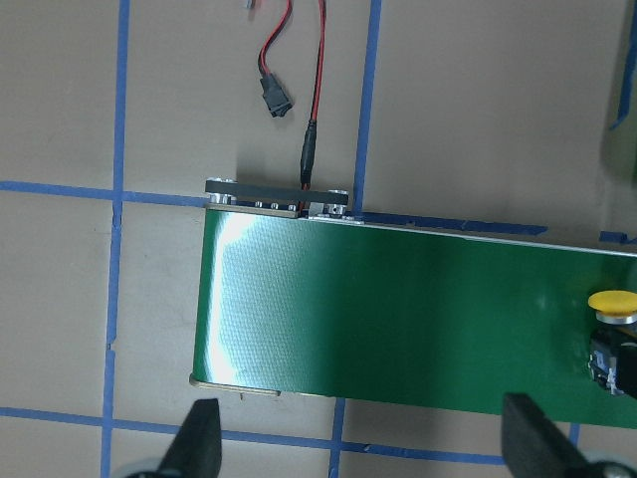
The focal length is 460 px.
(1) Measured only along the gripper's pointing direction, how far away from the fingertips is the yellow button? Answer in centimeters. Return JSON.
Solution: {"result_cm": 21.1}
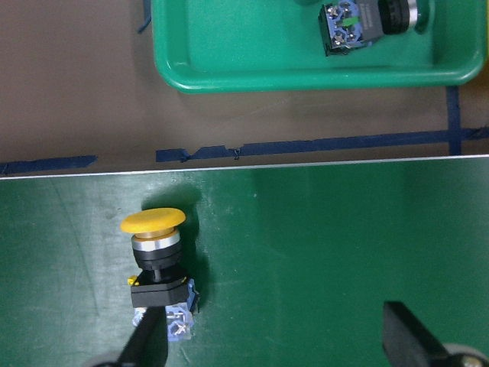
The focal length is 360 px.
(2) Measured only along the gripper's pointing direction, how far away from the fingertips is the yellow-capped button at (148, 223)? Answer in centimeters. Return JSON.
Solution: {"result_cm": 5.7}
